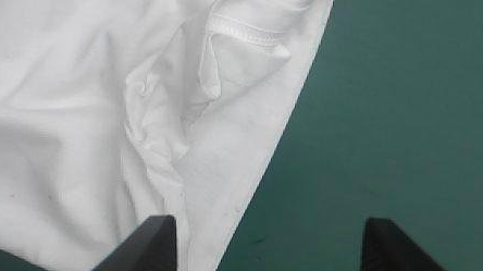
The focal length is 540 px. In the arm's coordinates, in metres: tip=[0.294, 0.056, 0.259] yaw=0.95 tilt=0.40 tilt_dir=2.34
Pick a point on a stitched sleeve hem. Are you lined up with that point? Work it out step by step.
Stitched sleeve hem: at (243, 29)
Going straight down, the gripper lands at: (241, 180)
Offset right in the picture ≈ -0.002 m
Offset up in the picture ≈ 0.078 m
Picture right, in the arm's axes = (cos(yaw), sin(yaw)) = (cos(0.95), sin(0.95)) = (0.582, 0.813)
Picture up, in the arm's axes = (-sin(yaw), cos(yaw)) = (-0.813, 0.582)
Move = offset right * picture right + offset up * picture up = -0.002 * (0.582, 0.813) + 0.078 * (-0.813, 0.582) = (-0.065, 0.044) m
New position = tip + move = (0.294, 0.056) + (-0.065, 0.044) = (0.229, 0.100) m
Length of the move = sqrt((-0.065)^2 + 0.044^2) = 0.078 m
Lined up (within 0.02 m)? 0.078 >= 0.02, so no
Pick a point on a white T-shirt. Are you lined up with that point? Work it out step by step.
White T-shirt: at (38, 29)
Going straight down, the gripper lands at: (241, 180)
Offset right in the picture ≈ -0.108 m
Offset up in the picture ≈ 0.077 m
Picture right, in the arm's axes = (cos(yaw), sin(yaw)) = (cos(0.95), sin(0.95)) = (0.582, 0.813)
Picture up, in the arm's axes = (-sin(yaw), cos(yaw)) = (-0.813, 0.582)
Move = offset right * picture right + offset up * picture up = -0.108 * (0.582, 0.813) + 0.077 * (-0.813, 0.582) = (-0.125, -0.043) m
New position = tip + move = (0.294, 0.056) + (-0.125, -0.043) = (0.169, 0.013) m
Length of the move = sqrt((-0.125)^2 + (-0.043)^2) = 0.132 m
Lined up (within 0.02 m)? 0.132 >= 0.02, so no
